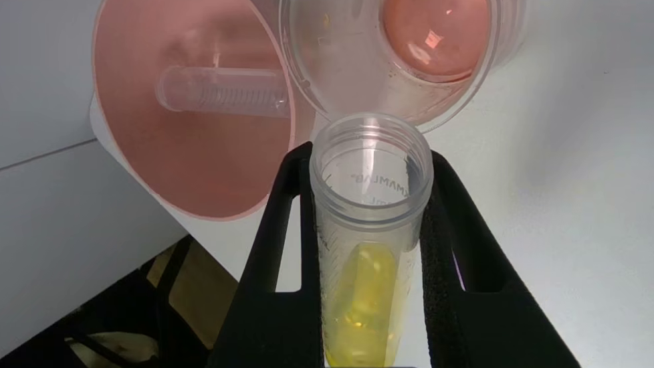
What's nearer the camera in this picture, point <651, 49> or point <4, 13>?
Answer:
Point <651, 49>
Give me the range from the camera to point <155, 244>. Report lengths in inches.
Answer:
Roughly 32.5 inches
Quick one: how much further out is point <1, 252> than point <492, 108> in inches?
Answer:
Roughly 7.8 inches
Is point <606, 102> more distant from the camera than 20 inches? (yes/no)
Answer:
No
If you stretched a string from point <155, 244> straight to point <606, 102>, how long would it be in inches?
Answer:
Roughly 30.9 inches
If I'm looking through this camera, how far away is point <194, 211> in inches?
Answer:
Roughly 10.8 inches
